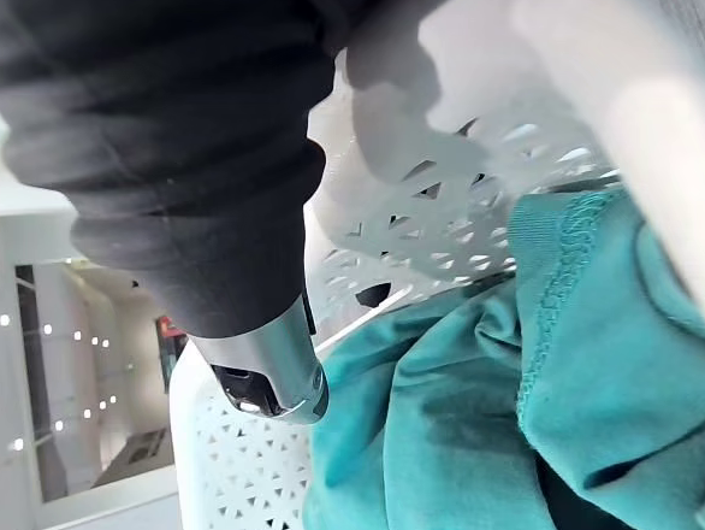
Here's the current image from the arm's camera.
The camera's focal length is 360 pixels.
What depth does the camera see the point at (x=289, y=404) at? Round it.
9 centimeters.
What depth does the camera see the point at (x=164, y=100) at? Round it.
4 centimeters.
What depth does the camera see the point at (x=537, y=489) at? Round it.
10 centimeters.
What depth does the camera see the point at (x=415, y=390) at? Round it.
14 centimeters.
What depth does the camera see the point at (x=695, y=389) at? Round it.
8 centimeters.
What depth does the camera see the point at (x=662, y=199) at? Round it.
8 centimeters.
